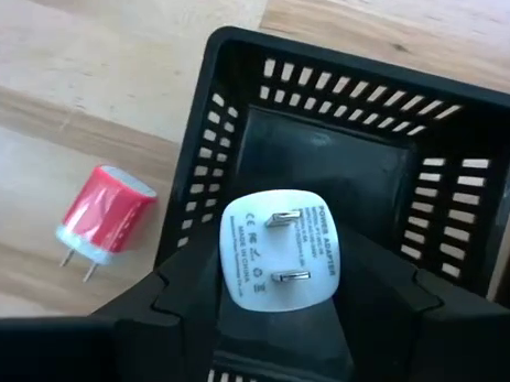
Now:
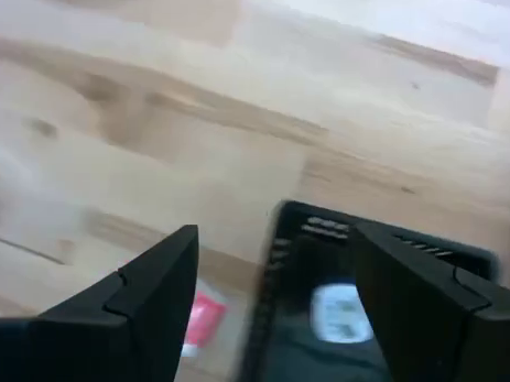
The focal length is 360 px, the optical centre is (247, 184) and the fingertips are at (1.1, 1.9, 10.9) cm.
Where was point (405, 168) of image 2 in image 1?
[398, 18]
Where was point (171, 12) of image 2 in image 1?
out of view
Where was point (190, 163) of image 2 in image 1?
[101, 13]
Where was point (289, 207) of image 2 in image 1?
[228, 34]
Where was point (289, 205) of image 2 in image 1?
[227, 31]
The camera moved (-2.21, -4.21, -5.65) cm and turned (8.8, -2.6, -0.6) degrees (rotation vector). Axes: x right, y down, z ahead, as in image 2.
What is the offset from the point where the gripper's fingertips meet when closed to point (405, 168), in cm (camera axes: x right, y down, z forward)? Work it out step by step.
Match in image 1: (398, 18)
Lens distortion: small
With the camera's turn undone = (398, 18) rotated by (-8.8, 2.6, 0.6) degrees = (410, 80)
Shift in y = 80 - 168 = -88 px
Pixels from centre = 80 - 184 = -104 px
Depth = (focal length * move down - pixels from centre * move ahead) / shift = (360 * (-4.21) - (-104) * (-5.65)) / (-88) = (-1515.6 - 587.6) / (-88) = -2103.2 / (-88) = 23.9 cm
Right of the camera: about 10.7 cm
Down from the camera: about -1.0 cm
Offset = (right, down, depth) - fingertips = (10.7, -1.0, 23.9) - (1.1, 1.9, 10.9) = (9.6, -2.9, 13.0) cm
Is that point where the fingertips would close? no
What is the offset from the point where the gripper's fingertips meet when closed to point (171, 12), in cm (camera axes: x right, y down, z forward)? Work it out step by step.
Match in image 1: out of view, so can't triangulate
Estimated depth: about 25.8 cm
Right of the camera = (x - centre x) * depth / focal length = (171 - 247) * 25.8 / 360 = -5.4 cm
Down from the camera = (y - centre y) * depth / focal length = (12 - 184) * 25.8 / 360 = -12.3 cm
Offset = (right, down, depth) - fingertips = (-5.4, -12.3, 25.8) - (1.1, 1.9, 10.9) = (-6.5, -14.2, 14.9) cm
Is that point where the fingertips would close? no
